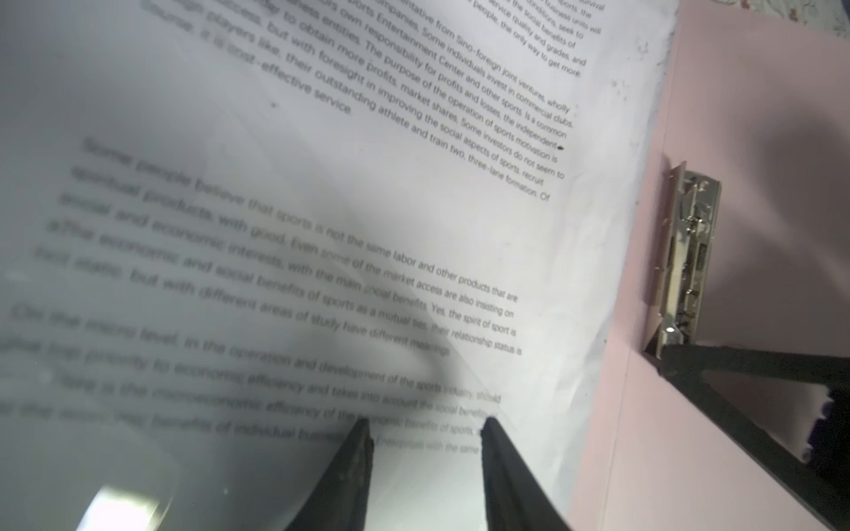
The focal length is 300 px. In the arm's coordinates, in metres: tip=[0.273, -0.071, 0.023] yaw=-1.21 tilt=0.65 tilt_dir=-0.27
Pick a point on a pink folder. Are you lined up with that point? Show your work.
Pink folder: at (754, 113)
Going straight down, the gripper lands at: (409, 423)
Offset right in the picture ≈ 0.264 m
Offset up in the picture ≈ 0.157 m
Picture right, in the arm's axes = (cos(yaw), sin(yaw)) = (cos(-1.21), sin(-1.21)) = (0.353, -0.936)
Picture up, in the arm's axes = (-sin(yaw), cos(yaw)) = (0.936, 0.353)
Move = offset right * picture right + offset up * picture up = 0.264 * (0.353, -0.936) + 0.157 * (0.936, 0.353) = (0.240, -0.192) m
New position = tip + move = (0.273, -0.071) + (0.240, -0.192) = (0.513, -0.263) m
Length of the move = sqrt(0.240^2 + (-0.192)^2) = 0.307 m
Lined up (within 0.02 m)? 0.307 >= 0.02, so no
